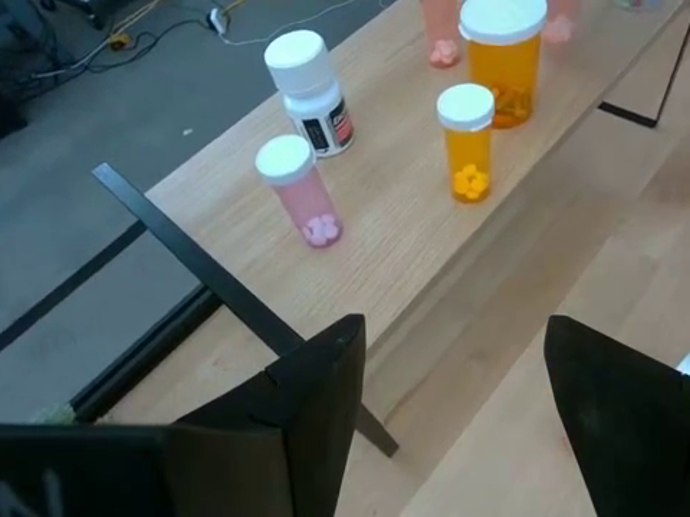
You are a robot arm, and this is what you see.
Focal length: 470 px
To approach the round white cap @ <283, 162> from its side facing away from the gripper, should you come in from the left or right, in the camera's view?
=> Left.
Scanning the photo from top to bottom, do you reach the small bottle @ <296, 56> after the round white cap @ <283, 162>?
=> No.
